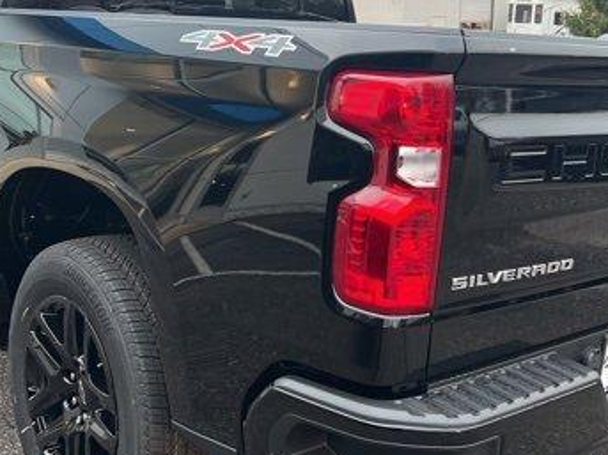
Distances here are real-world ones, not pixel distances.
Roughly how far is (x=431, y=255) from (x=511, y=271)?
0.24m

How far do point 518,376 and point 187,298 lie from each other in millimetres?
740

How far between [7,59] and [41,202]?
494mm

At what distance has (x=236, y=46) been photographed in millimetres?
1812

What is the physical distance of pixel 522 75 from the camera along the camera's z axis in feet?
5.58

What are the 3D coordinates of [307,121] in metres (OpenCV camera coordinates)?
(0.01, -0.21, 1.66)

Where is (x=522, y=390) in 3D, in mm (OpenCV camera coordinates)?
(443, 330, 1778)

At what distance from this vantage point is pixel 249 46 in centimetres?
179

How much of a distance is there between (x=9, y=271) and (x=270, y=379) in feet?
4.32

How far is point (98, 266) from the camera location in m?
2.20

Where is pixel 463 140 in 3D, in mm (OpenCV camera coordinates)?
(305, -167, 1634)

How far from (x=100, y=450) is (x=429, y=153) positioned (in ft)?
4.24

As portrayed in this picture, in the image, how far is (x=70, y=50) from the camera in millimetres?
2211

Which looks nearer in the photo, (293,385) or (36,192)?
(293,385)

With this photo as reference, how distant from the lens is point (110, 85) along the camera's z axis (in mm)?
2090

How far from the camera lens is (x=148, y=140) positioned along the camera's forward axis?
1.98 meters

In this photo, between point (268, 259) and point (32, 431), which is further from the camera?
point (32, 431)

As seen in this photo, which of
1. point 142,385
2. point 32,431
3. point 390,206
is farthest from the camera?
point 32,431

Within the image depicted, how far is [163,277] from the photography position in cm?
199

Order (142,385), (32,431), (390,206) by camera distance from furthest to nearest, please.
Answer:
(32,431), (142,385), (390,206)

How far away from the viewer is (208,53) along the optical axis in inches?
73.3

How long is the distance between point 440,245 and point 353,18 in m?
2.57
